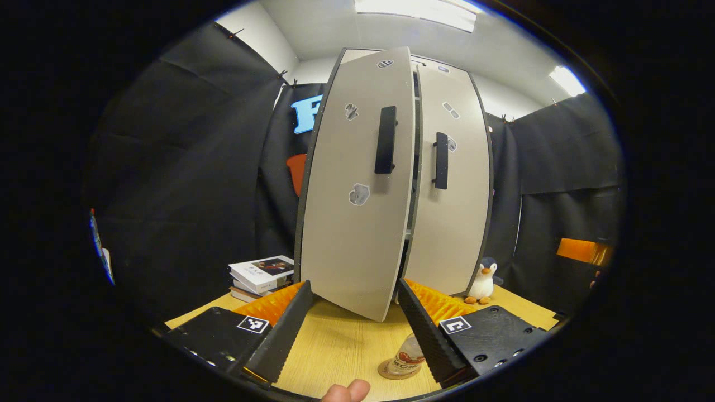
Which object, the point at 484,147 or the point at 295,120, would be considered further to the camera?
the point at 295,120

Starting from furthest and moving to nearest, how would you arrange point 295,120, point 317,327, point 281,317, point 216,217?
point 295,120
point 216,217
point 317,327
point 281,317

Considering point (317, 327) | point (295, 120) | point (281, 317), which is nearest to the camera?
point (281, 317)

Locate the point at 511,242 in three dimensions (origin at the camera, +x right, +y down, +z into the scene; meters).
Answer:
(0.962, 0.277, 0.821)

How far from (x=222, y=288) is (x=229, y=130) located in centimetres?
95.6

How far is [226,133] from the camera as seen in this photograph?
2.039 ft

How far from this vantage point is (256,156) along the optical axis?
0.853 metres

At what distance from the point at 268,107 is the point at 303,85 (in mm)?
275

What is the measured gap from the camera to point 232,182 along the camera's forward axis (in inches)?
29.02

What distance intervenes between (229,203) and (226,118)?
488 millimetres

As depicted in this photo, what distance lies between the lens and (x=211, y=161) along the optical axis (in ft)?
1.915

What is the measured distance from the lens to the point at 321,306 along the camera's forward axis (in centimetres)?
52.4

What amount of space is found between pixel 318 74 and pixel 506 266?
2051 mm

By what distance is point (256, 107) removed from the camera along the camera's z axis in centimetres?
74.2

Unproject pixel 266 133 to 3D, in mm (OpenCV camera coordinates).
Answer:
(-556, -473, 874)

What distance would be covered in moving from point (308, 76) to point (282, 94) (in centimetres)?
33.0

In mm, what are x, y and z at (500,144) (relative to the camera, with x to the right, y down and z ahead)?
(863, -420, 809)

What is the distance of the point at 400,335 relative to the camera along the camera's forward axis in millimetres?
377

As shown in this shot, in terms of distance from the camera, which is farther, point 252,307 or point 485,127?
point 485,127

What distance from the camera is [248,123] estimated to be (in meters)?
0.735

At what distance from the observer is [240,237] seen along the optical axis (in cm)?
81.2

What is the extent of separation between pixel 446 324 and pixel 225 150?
983 mm
